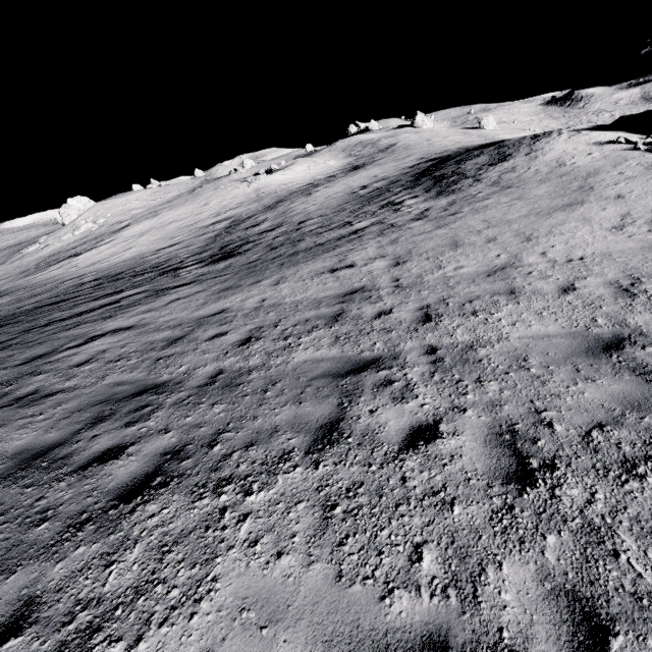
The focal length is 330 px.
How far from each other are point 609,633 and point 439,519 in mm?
1192

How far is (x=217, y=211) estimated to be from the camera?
3450 cm

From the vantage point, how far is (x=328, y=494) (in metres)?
3.30

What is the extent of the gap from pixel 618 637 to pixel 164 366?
7437 mm

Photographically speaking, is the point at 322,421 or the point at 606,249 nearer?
the point at 322,421

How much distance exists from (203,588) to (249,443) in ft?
5.42

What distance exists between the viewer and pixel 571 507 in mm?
2916

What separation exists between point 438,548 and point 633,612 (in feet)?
4.09

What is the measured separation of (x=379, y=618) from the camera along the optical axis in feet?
7.56

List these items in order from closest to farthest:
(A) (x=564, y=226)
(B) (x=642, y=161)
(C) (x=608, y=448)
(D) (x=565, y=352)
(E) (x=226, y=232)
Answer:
(C) (x=608, y=448) < (D) (x=565, y=352) < (A) (x=564, y=226) < (B) (x=642, y=161) < (E) (x=226, y=232)

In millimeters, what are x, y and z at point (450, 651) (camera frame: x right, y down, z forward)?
(807, 2106, 2109)

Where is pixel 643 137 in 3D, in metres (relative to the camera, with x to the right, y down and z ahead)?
(17.80, -10.60, 18.28)

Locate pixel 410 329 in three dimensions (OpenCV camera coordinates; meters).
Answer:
(1.76, 0.07, 6.84)

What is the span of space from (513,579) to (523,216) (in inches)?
507

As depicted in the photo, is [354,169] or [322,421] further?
[354,169]

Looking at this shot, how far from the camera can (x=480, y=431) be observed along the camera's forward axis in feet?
12.9

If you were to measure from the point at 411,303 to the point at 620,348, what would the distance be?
3.97 m

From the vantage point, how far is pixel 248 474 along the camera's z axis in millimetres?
3639

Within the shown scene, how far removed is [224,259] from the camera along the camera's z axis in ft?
58.0

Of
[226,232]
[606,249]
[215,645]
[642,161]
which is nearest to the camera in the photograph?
[215,645]

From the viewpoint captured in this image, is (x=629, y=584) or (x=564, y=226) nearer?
(x=629, y=584)

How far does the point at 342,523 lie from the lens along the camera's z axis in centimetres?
300

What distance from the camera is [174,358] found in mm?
7391
